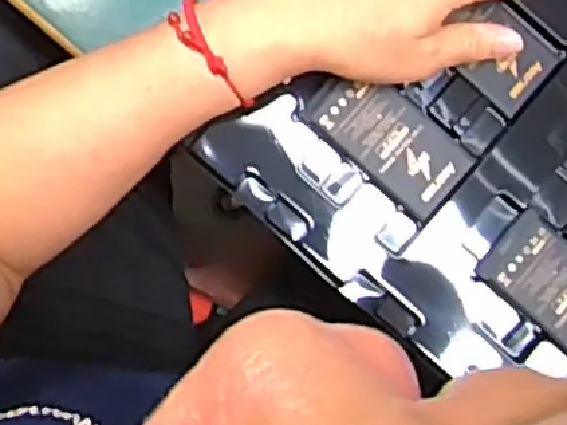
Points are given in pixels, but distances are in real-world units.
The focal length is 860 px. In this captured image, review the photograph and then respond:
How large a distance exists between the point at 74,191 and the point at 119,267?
207 millimetres

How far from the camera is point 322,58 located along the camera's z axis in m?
0.40

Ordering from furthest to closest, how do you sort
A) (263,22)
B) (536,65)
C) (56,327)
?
(56,327) → (536,65) → (263,22)

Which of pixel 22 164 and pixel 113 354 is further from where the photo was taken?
pixel 113 354

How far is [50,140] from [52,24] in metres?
0.09

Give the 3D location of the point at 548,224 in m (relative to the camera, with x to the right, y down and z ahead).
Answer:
(0.139, 0.006, 0.442)

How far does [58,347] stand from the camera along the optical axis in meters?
0.59

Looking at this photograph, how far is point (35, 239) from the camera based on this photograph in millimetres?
426

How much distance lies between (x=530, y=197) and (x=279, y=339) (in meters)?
0.35

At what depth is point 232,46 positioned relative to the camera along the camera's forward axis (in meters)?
0.39

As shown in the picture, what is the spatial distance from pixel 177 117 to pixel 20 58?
18.4 cm

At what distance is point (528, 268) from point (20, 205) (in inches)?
10.05

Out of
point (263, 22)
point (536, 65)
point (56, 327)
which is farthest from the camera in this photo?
point (56, 327)

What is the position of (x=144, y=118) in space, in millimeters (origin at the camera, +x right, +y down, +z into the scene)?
(-65, -44, 403)

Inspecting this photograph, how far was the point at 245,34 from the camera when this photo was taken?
0.39 m

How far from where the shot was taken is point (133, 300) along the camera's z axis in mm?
631

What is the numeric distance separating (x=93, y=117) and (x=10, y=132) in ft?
0.13

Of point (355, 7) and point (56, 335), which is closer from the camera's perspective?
point (355, 7)

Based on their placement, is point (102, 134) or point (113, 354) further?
point (113, 354)

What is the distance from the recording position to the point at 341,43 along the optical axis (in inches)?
15.44

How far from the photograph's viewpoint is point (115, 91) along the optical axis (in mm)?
401

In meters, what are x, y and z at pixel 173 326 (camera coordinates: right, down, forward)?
(-0.083, 0.086, 0.661)

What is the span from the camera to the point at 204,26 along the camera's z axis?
0.40 meters
